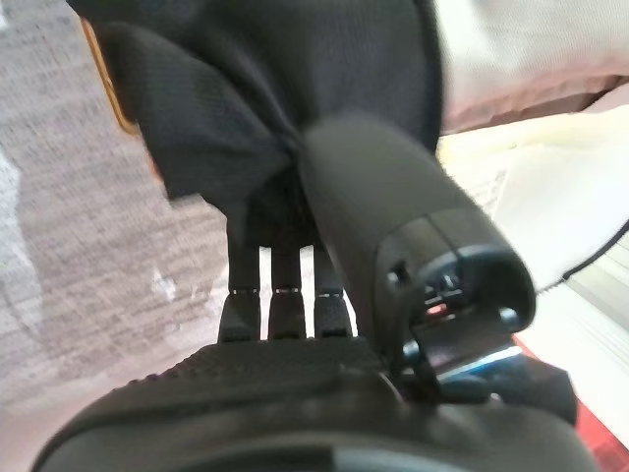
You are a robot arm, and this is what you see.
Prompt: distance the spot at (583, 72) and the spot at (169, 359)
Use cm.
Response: About 142.7 cm.

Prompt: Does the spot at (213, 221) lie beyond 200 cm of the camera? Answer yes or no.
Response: no

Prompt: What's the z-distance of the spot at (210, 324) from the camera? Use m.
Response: It's roughly 1.162 m from the lens.

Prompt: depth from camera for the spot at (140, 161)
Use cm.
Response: 76.0 cm from the camera.

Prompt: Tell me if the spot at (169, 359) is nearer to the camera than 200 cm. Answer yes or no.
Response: yes

